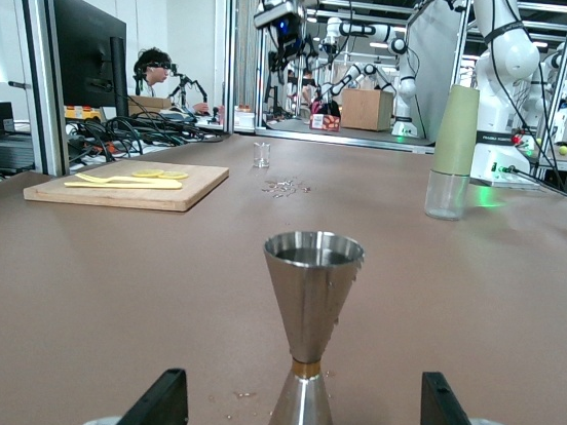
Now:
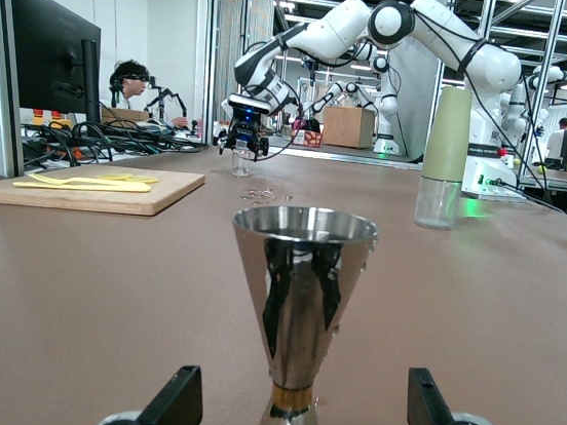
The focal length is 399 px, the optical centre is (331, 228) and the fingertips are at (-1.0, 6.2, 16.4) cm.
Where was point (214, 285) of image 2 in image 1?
[243, 277]
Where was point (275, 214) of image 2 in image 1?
[292, 238]
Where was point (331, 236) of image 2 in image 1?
[332, 255]
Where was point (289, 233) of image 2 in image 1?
[302, 254]
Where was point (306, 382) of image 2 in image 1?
[315, 358]
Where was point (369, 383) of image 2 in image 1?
[370, 360]
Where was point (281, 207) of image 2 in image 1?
[297, 233]
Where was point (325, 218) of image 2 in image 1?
[328, 240]
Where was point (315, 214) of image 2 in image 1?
[322, 237]
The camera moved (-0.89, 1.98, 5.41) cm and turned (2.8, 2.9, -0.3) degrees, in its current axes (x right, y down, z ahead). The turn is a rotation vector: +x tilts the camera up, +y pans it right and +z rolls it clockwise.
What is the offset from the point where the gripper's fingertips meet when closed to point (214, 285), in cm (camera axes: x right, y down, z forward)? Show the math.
Match in image 1: (243, 277)
Lens distortion: small
Corrected for the turn = (243, 277) rotated by (-2.8, -2.9, 0.3) degrees = (221, 297)
Shift in y = 297 - 285 = 12 px
Pixels from centre = 297 - 228 = 69 px
Depth = (focal length * move down - pixels from centre * move ahead) / shift = (399 * 1.98 - 69 * 5.41) / 12 = (790.02 - 373.29) / 12 = 416.73 / 12 = 34.7 cm
Right of the camera = (x - centre x) * depth / focal length = (214 - 331) * 34.7 / 399 = -10.2 cm
Down from the camera = (y - centre y) * depth / focal length = (285 - 228) * 34.7 / 399 = 5.0 cm
Offset = (right, down, depth) - fingertips = (-10.2, 5.0, 34.7) - (-1.0, 6.2, 16.4) = (-9.2, -1.2, 18.3) cm
Between the fingers? no
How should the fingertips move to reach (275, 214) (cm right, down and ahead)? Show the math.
Match in image 1: (292, 238)
Lens distortion: small
Corrected for the turn = (292, 238) rotated by (-2.8, -2.9, 0.3) degrees = (271, 257)
Shift in y = 257 - 214 = 43 px
Pixels from centre = 257 - 228 = 29 px
Depth = (focal length * move down - pixels from centre * move ahead) / shift = (399 * 1.98 - 29 * 5.41) / 43 = (790.02 - 156.89) / 43 = 633.13 / 43 = 14.7 cm
Right of the camera = (x - centre x) * depth / focal length = (275 - 331) * 14.7 / 399 = -2.1 cm
Down from the camera = (y - centre y) * depth / focal length = (214 - 228) * 14.7 / 399 = -0.5 cm
Offset = (right, down, depth) - fingertips = (-2.1, -0.5, 14.7) - (-1.0, 6.2, 16.4) = (-1.1, -6.7, -1.7) cm
Between the fingers? no
